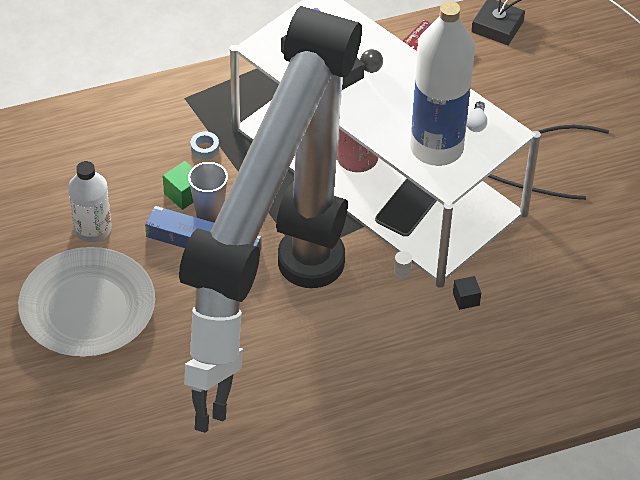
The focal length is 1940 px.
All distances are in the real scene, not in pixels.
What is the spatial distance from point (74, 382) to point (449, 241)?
677mm

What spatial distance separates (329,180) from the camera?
10.048 ft

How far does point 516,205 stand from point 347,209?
13.01 inches

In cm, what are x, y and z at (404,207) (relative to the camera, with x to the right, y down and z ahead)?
(14.4, -5.6, 331.0)

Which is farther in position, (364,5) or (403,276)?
(364,5)

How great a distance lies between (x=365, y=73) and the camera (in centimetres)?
324.6

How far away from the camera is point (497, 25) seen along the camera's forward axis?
3567 millimetres

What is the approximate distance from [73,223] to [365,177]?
51.1 cm

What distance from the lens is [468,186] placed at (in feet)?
10.151

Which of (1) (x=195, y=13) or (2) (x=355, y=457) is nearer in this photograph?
(2) (x=355, y=457)

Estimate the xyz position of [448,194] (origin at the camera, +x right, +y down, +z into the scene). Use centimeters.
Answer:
(20.5, -7.2, 308.3)

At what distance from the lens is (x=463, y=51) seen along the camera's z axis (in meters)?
2.938

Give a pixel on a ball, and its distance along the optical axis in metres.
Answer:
(372, 60), 3.216 metres

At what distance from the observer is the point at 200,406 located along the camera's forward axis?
113.08 inches

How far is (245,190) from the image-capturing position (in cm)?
282.2

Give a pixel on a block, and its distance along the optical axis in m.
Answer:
[178, 185], 3.290 m

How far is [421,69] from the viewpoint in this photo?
2976mm

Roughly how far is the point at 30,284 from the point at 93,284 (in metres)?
0.104

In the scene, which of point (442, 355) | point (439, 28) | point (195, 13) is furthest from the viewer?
point (195, 13)
